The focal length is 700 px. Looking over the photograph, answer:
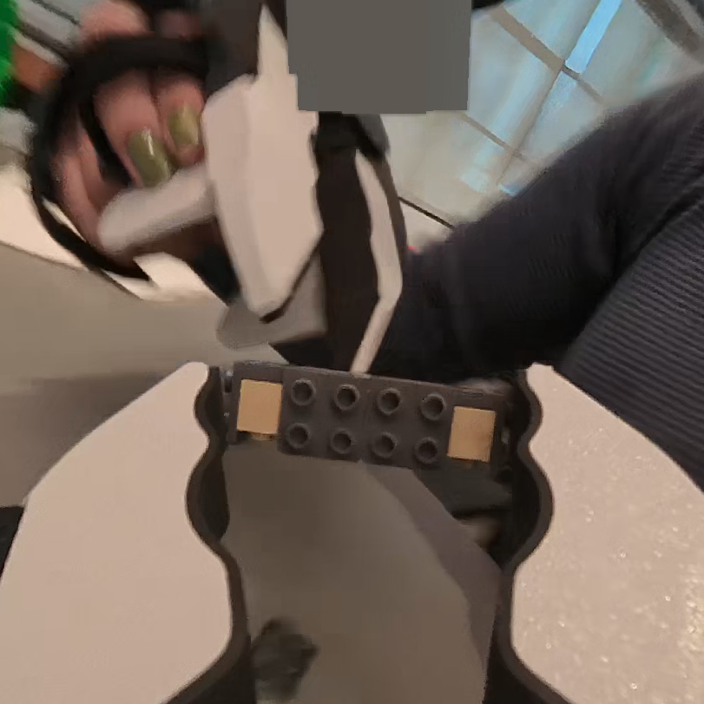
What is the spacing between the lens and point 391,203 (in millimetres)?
242

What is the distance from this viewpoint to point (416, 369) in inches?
17.79

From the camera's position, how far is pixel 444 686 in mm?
245

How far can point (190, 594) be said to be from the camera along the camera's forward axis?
0.251 ft

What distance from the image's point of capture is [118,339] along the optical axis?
40.1cm

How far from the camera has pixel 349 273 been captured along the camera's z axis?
7.49 inches

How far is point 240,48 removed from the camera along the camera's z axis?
0.568 feet

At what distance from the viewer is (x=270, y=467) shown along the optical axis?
342 millimetres

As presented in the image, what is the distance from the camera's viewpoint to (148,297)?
493 millimetres
